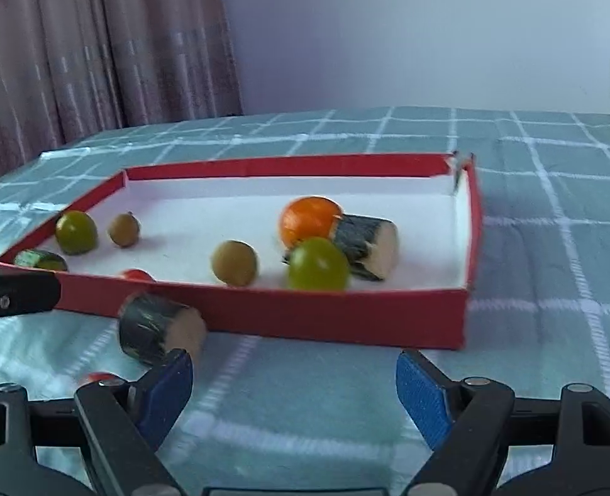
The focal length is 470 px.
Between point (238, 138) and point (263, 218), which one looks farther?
point (238, 138)

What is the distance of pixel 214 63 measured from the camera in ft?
4.623

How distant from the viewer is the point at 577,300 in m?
0.232

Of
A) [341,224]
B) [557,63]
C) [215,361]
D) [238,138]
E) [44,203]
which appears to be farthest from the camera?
[557,63]

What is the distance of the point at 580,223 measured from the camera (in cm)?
30.7

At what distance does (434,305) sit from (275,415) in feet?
0.281

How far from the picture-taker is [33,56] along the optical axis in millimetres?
892

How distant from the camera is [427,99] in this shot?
1151 millimetres

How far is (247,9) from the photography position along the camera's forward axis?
1.302 meters

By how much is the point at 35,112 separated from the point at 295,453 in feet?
3.564

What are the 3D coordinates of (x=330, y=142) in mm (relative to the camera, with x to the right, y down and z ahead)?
(30, -126, 552)

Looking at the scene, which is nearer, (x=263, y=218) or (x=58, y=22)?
(x=263, y=218)

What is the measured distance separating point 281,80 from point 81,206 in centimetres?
109.1

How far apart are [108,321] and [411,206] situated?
0.234 m

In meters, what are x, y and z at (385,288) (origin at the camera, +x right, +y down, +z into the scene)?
(0.046, 0.024, 0.270)

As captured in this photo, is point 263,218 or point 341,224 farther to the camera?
point 263,218

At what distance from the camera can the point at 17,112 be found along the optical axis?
945mm

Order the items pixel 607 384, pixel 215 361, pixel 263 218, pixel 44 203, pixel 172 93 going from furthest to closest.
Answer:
pixel 172 93, pixel 44 203, pixel 263 218, pixel 215 361, pixel 607 384

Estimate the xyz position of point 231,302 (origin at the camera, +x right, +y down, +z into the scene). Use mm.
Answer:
(-37, 27, 231)

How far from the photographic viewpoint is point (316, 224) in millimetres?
297

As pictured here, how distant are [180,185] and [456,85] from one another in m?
0.894

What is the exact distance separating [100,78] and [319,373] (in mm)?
1080

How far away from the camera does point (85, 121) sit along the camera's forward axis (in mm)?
1008
